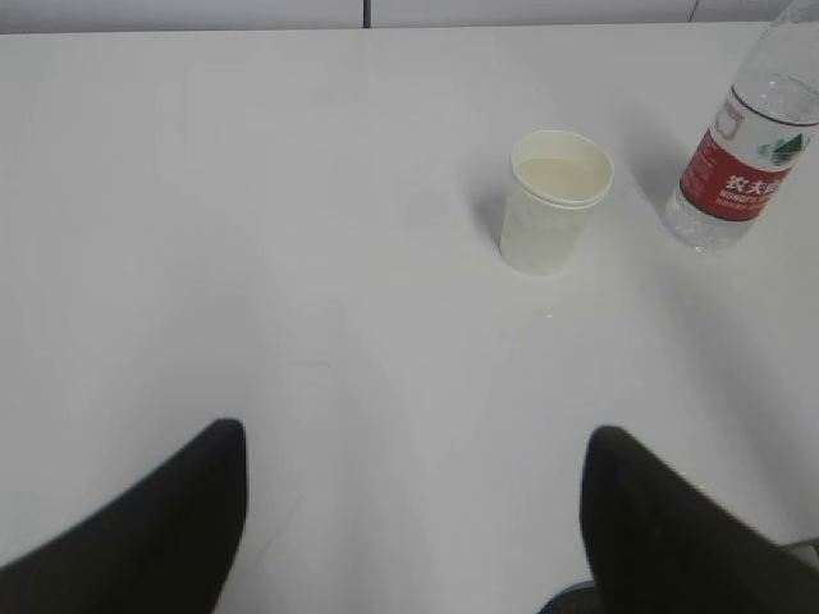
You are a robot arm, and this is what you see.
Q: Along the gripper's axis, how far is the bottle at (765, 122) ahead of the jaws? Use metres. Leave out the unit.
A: 0.316
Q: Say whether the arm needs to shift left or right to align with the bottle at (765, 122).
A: right
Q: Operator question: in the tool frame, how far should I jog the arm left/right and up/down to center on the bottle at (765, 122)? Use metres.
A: right by 0.221 / up by 0.030
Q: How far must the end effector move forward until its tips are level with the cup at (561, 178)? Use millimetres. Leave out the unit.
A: 328
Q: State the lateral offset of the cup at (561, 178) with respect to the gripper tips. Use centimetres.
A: right by 9.7
